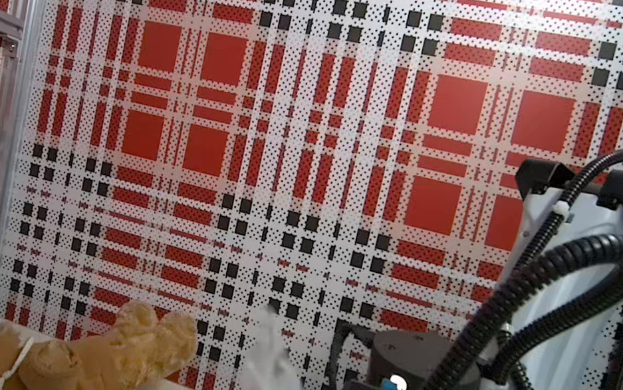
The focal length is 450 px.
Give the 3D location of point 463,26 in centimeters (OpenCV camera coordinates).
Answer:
(21.4, -22.8, 68.7)

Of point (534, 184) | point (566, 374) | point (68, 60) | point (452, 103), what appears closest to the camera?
point (566, 374)

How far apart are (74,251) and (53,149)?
0.577 ft

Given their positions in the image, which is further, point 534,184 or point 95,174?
point 95,174

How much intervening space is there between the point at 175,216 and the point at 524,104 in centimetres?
55.2

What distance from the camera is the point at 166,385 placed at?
64.3cm

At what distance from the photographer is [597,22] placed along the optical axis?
26.53 inches

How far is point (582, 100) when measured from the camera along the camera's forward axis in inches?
26.69

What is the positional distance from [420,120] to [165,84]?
0.411 m

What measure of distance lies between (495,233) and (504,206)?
3.9 cm

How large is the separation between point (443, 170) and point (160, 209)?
1.491 feet

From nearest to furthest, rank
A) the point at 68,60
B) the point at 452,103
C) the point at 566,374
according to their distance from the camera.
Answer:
the point at 566,374
the point at 452,103
the point at 68,60

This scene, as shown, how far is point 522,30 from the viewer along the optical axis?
26.83 inches

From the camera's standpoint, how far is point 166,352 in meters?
0.539

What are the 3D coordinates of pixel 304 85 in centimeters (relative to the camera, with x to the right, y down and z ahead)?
(-1.5, -16.0, 70.9)

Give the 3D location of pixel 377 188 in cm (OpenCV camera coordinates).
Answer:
(9.5, -0.9, 70.4)

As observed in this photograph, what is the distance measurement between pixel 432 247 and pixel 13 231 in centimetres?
72.6

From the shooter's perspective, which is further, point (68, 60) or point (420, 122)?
point (68, 60)

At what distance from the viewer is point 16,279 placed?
0.759m

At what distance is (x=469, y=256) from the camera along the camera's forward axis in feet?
2.292

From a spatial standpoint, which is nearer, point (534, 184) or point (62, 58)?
point (534, 184)

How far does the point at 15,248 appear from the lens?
0.758 meters

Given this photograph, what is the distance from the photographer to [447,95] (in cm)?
69.1
